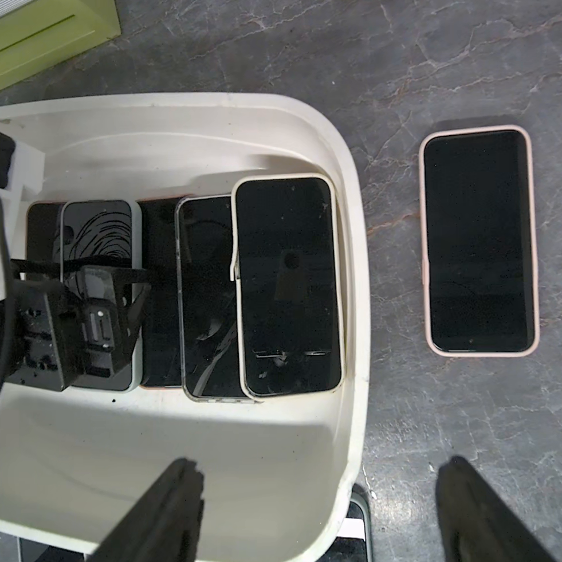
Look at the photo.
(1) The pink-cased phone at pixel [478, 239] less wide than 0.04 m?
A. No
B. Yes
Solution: A
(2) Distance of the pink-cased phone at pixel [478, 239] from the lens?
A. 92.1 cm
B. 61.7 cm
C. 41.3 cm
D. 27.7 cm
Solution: D
